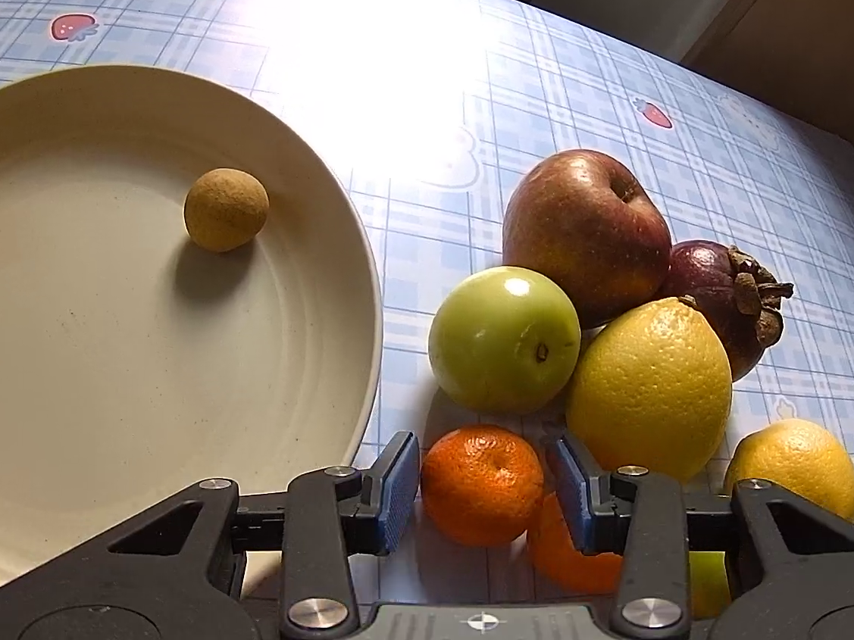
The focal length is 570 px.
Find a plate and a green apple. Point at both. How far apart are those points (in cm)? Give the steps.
Plate: pixel (93, 365), depth ≈ 14.0 cm
Green apple: pixel (505, 330), depth ≈ 16.0 cm
Gap in the image plane ≈ 12.3 cm
Depth gap = 16.0 - 14.0 = 2.0 cm
Distance = √(gap in the image plane² + depth gap²) = √(12.3² + 2.0²) = 12.5 cm
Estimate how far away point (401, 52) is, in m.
0.276
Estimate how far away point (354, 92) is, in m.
0.246
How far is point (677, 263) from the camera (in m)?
0.210
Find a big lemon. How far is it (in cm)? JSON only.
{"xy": [649, 399], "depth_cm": 16.4}
